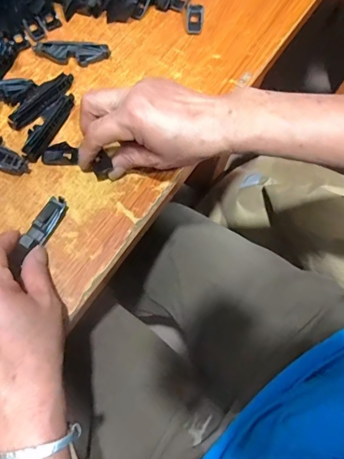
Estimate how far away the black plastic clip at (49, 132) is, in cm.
38.4
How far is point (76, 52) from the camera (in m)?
0.407
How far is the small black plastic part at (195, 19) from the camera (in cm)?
42.8
